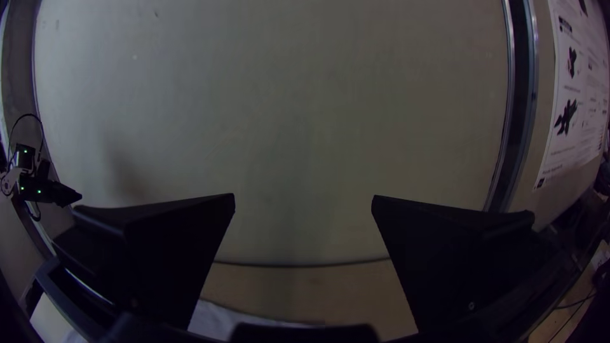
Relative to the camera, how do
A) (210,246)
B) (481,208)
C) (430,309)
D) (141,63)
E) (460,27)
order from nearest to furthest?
1. (430,309)
2. (210,246)
3. (460,27)
4. (141,63)
5. (481,208)

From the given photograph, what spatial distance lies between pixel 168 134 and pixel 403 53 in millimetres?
426

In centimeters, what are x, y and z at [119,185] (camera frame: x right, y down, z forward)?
(-49.1, 10.7, 41.9)

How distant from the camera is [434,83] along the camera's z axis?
0.29m

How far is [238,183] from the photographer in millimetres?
382

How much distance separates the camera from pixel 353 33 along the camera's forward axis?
0.915ft

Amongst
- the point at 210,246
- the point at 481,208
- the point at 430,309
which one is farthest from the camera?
the point at 481,208

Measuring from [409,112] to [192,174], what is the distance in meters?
0.41

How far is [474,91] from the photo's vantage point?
0.29 m

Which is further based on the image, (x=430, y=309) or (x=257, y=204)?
(x=257, y=204)

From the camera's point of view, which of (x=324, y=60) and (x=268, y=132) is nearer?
(x=324, y=60)

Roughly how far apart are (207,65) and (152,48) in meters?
0.13

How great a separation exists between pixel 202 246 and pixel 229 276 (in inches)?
17.48

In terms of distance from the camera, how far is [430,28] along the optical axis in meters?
0.26

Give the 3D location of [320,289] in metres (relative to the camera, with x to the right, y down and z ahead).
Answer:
(0.034, 0.292, 0.369)

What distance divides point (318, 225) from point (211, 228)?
0.35 metres

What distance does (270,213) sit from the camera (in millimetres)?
402

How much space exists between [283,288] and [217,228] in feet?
1.29

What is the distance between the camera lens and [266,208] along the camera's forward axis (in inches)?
15.67

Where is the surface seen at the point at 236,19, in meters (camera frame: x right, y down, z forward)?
(-0.101, -0.189, 0.279)

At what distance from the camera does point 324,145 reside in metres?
0.34

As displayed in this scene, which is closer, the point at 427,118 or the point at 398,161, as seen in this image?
the point at 427,118

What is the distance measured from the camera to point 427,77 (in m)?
0.29
